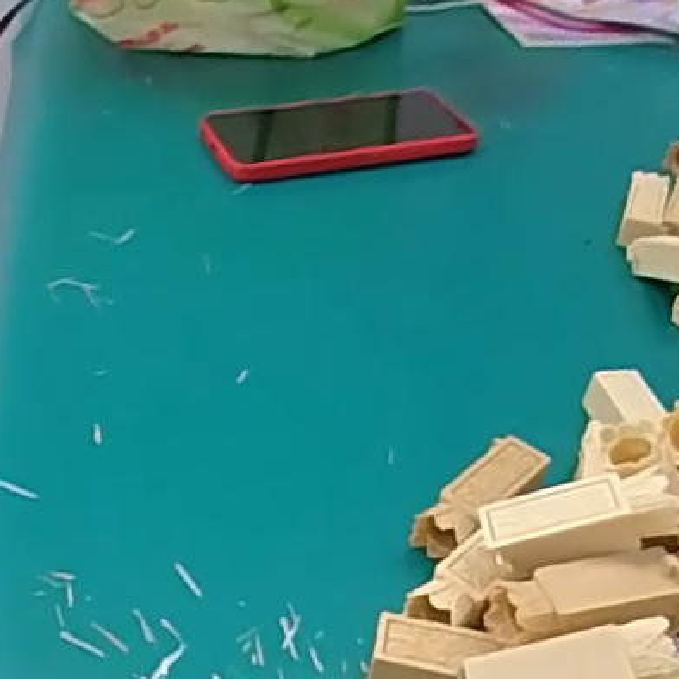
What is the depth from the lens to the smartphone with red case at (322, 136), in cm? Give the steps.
Edge pixels: (210, 153), (471, 123)
True size across the view ≈ 16.9 cm
Size in the image = √((471 − 210)² + (153 − 123)²) = 263 px
Focal length ≈ 1000 px
Distance from the camera = focal length × true size ÷ size in the image = 1000 × 16.9 ÷ 263 = 64.3 cm
